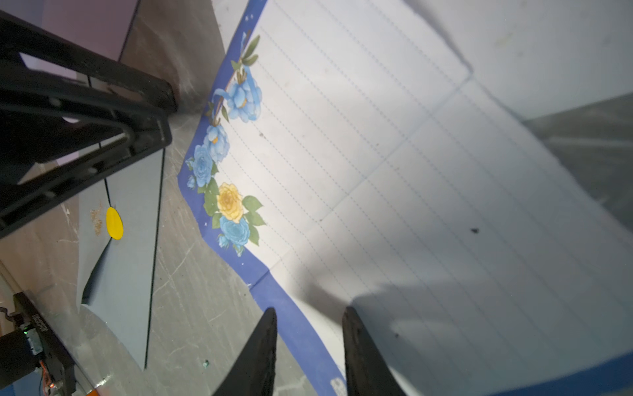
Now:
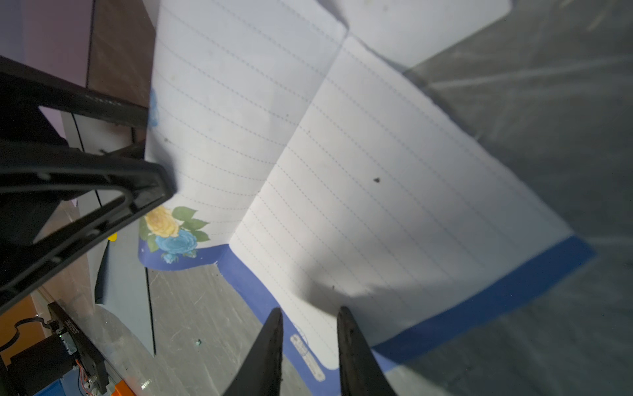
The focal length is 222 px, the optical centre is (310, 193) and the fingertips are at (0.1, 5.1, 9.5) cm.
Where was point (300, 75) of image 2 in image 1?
[407, 111]
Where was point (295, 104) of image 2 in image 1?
[391, 139]
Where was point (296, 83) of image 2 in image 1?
[399, 116]
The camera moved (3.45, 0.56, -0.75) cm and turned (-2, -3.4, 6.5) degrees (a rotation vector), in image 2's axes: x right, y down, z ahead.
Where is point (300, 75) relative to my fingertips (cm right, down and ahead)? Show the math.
Match in image 1: (407, 111)
Lens distortion: small
Corrected for the turn = (407, 111) rotated by (2, 3.4, -6.5) degrees = (414, 88)
Parallax in x = 414 - 300 = 114 px
Pixels from centre = 414 - 310 = 104 px
Depth = (focal length * move right - pixels from centre * move ahead) / parallax = (222 * 3.45 - 104 * (-0.75)) / 114 = (765.9 - (-78)) / 114 = 843.9 / 114 = 7.4 cm
Right of the camera ≈ -0.3 cm
Down from the camera ≈ -3.7 cm
From the fingertips = (right, down, depth) - fingertips = (-0.3, -3.7, 7.4) - (0.1, 5.1, 9.5) = (-0.4, -8.8, -2.1) cm
Between the fingers? no
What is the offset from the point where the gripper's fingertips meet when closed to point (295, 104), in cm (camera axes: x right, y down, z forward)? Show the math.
Match in image 1: (391, 139)
Lens distortion: small
Corrected for the turn = (391, 139) rotated by (2, 3.4, -6.5) degrees = (400, 119)
Parallax in x = 400 - 295 = 105 px
Pixels from centre = 400 - 310 = 90 px
Depth = (focal length * move right - pixels from centre * move ahead) / parallax = (222 * 3.45 - 90 * (-0.75)) / 105 = (765.9 - (-67.5)) / 105 = 833.4 / 105 = 7.9 cm
Right of the camera ≈ -0.5 cm
Down from the camera ≈ -3.0 cm
From the fingertips = (right, down, depth) - fingertips = (-0.5, -3.0, 7.9) - (0.1, 5.1, 9.5) = (-0.6, -8.1, -1.6) cm
Between the fingers? no
